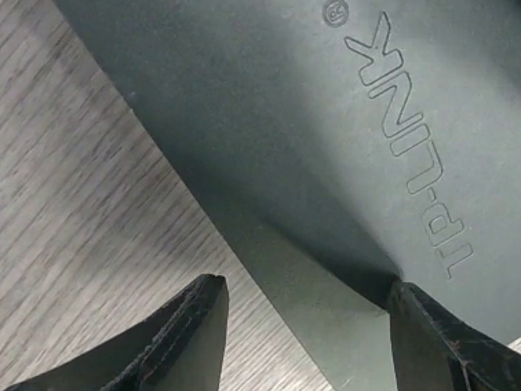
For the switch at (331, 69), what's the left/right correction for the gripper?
0.6 cm right

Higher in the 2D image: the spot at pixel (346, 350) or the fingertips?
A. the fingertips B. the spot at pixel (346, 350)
A

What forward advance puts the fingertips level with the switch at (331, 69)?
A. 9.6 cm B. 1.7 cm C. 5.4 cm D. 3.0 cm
B

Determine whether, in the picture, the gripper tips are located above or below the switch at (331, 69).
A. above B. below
B

